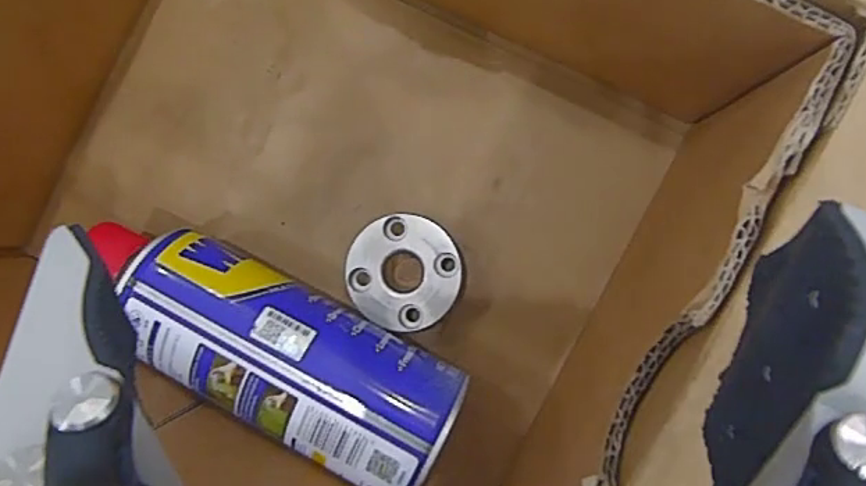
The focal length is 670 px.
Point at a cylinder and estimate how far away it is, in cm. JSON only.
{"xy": [306, 372], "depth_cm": 27.6}
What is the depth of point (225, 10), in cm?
35.3
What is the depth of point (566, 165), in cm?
32.8
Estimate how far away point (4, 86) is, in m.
0.31
